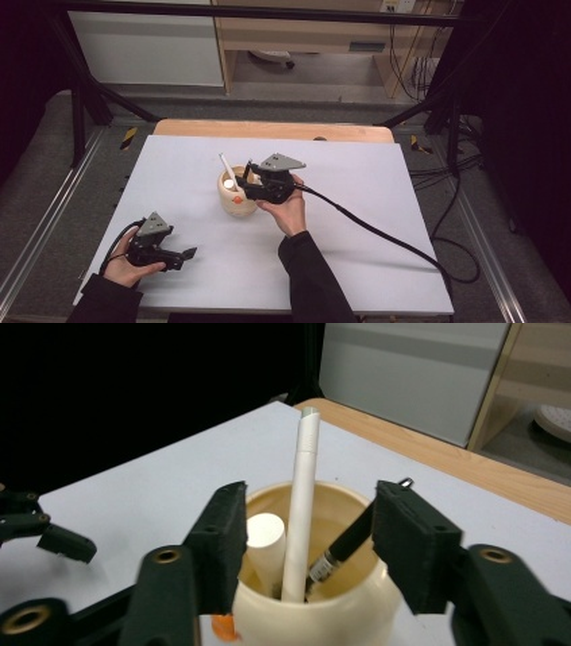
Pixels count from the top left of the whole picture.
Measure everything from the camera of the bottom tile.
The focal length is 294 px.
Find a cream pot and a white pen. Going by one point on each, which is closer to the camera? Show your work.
Cream pot: pixel (337, 611), depth ≈ 11.5 cm
White pen: pixel (301, 505), depth ≈ 15.2 cm
Comparison: 11.5 < 15.2
Closer to the camera: cream pot
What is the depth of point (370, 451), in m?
0.375
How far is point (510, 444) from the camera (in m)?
1.425
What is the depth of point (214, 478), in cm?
35.4
